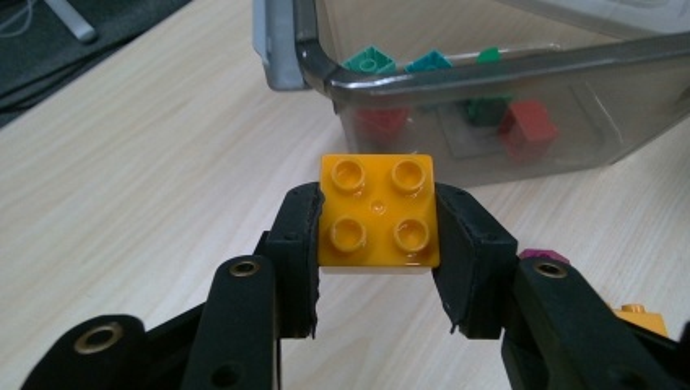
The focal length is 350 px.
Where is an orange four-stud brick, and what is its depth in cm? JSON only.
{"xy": [378, 213], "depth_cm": 9.5}
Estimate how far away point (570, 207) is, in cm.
24.0
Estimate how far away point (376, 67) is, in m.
0.276
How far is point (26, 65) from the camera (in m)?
1.326
